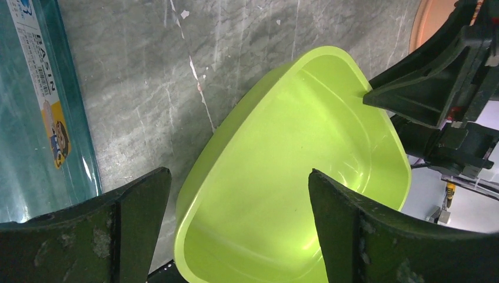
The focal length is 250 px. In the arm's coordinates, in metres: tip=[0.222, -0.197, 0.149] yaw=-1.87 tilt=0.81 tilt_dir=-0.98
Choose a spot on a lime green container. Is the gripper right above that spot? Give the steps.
Lime green container: at (300, 126)
Spot straight below the gripper: (168, 126)
Offset right in the image: about 0.181 m
Offset up in the image: about -0.021 m
Image right, in the arm's axes = (cos(yaw), sin(yaw)) = (cos(-1.87), sin(-1.87)) = (-0.295, -0.956)
Image up, in the arm's axes = (-sin(yaw), cos(yaw)) = (0.956, -0.295)
Move = offset right * image right + offset up * image up = 0.181 * (-0.295, -0.956) + (-0.021) * (0.956, -0.295) = (-0.073, -0.167) m
New position = tip + move = (0.222, -0.197) + (-0.073, -0.167) = (0.149, -0.364) m
Length of the move = sqrt((-0.073)^2 + (-0.167)^2) = 0.182 m
Lined up (within 0.02 m)? 0.182 >= 0.02, so no
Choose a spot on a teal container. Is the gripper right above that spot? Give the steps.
Teal container: at (49, 173)
Spot straight below the gripper: (168, 126)
Offset right in the image: about -0.106 m
Offset up in the image: about -0.031 m
Image right, in the arm's axes = (cos(yaw), sin(yaw)) = (cos(-1.87), sin(-1.87)) = (-0.295, -0.956)
Image up, in the arm's axes = (-sin(yaw), cos(yaw)) = (0.956, -0.295)
Move = offset right * image right + offset up * image up = -0.106 * (-0.295, -0.956) + (-0.031) * (0.956, -0.295) = (0.002, 0.110) m
New position = tip + move = (0.222, -0.197) + (0.002, 0.110) = (0.224, -0.087) m
Length of the move = sqrt(0.002^2 + 0.110^2) = 0.110 m
Lined up (within 0.02 m)? 0.110 >= 0.02, so no
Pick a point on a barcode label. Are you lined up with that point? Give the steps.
Barcode label: at (44, 85)
Spot straight below the gripper: (168, 126)
Offset right in the image: about -0.091 m
Offset up in the image: about 0.047 m
Image right, in the arm's axes = (cos(yaw), sin(yaw)) = (cos(-1.87), sin(-1.87)) = (-0.295, -0.956)
Image up, in the arm's axes = (-sin(yaw), cos(yaw)) = (0.956, -0.295)
Move = offset right * image right + offset up * image up = -0.091 * (-0.295, -0.956) + 0.047 * (0.956, -0.295) = (0.072, 0.073) m
New position = tip + move = (0.222, -0.197) + (0.072, 0.073) = (0.294, -0.124) m
Length of the move = sqrt(0.072^2 + 0.073^2) = 0.103 m
Lined up (within 0.02 m)? 0.103 >= 0.02, so no
